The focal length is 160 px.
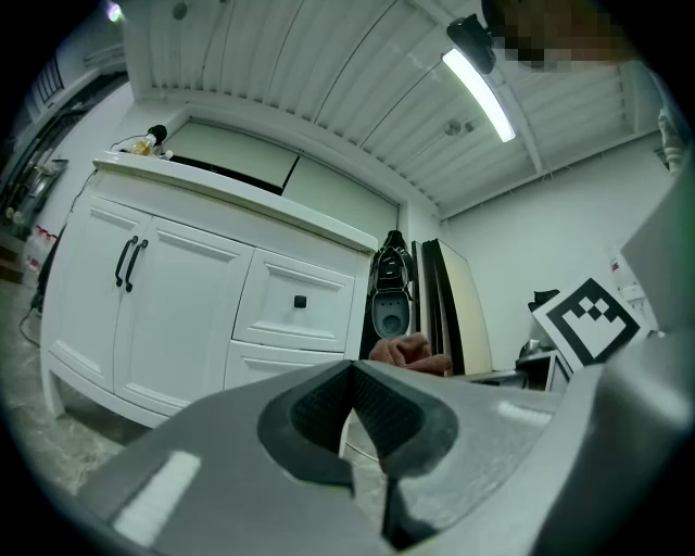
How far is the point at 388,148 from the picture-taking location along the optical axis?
1899 millimetres

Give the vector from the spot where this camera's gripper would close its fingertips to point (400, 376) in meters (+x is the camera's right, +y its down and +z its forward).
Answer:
(0.021, 0.002, -0.029)

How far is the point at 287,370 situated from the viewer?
356 millimetres

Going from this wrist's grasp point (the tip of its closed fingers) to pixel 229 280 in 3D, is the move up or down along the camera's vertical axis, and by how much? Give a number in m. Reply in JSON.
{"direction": "up", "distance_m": 0.046}

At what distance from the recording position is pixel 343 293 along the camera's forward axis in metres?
0.478

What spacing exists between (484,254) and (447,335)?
148.7cm

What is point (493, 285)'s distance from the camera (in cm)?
189.3

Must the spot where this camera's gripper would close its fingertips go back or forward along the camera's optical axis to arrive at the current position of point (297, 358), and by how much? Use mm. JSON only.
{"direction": "forward", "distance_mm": 263}

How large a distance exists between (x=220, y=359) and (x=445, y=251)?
235.2 centimetres

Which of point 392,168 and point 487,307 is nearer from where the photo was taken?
point 487,307

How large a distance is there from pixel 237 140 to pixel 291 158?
0.782 metres

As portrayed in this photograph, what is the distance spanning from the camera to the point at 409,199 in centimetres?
237.9

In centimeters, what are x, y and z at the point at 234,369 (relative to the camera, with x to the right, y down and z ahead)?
(-25.6, 20.7, 29.4)

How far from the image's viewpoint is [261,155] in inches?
64.32

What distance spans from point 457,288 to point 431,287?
1.058 ft

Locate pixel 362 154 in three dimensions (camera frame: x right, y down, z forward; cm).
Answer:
(20.2, -177.6, 202.5)

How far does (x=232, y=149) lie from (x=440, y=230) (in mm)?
3405

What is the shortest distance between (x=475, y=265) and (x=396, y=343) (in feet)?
9.317

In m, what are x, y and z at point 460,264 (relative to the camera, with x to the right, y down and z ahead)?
(1.632, -0.193, 2.088)

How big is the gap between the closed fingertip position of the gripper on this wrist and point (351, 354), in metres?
0.383

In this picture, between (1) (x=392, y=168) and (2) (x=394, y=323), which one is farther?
(1) (x=392, y=168)

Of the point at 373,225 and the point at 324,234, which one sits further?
the point at 373,225

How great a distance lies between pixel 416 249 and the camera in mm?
2029

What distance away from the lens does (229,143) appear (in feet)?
4.756

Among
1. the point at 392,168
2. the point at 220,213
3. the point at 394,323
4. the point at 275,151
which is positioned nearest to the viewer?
the point at 220,213

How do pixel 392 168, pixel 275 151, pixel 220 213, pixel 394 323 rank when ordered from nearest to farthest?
pixel 220 213 → pixel 394 323 → pixel 275 151 → pixel 392 168

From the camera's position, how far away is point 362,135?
5.894 ft
